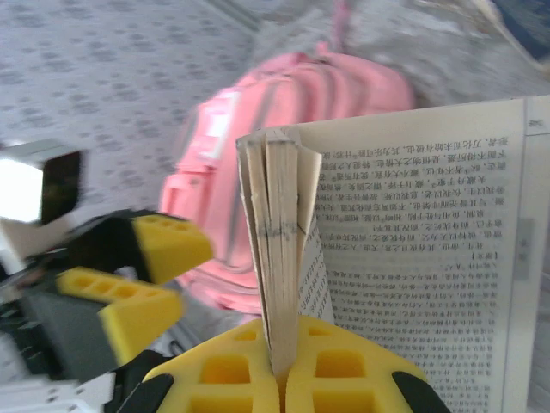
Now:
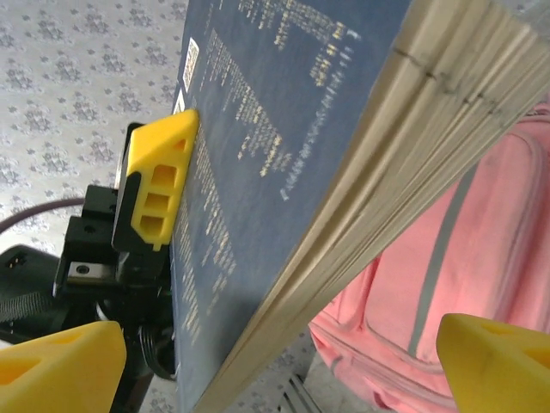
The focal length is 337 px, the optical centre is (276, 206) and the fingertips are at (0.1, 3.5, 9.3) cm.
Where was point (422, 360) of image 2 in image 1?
[233, 265]
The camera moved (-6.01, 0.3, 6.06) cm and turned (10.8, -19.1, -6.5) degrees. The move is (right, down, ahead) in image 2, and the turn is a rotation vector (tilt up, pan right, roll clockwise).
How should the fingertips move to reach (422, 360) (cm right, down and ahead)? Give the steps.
Same point in image 1: (233, 265)
Lens distortion: small
With the camera's turn undone = (233, 265) rotated by (-10.8, 19.1, 6.5) degrees = (337, 336)
Disparity in x = 337 − 422 = -85 px
Pixels from centre = 337 − 276 = 61 px
Depth = (focal length × move right − pixels from centre × move ahead) / disparity = (337 × (-6.01) − 61 × 6.06) / (-85) = (-2025.37 − 369.66) / (-85) = -2395.03 / (-85) = 28.2 cm
Right of the camera ≈ 12.4 cm
Down from the camera ≈ 13.0 cm
Offset = (right, down, depth) − fingertips = (12.4, 13.0, 28.2) − (0.1, 3.5, 9.3) = (12.3, 9.5, 18.9) cm
If I closed now, would that point be between the fingertips? no
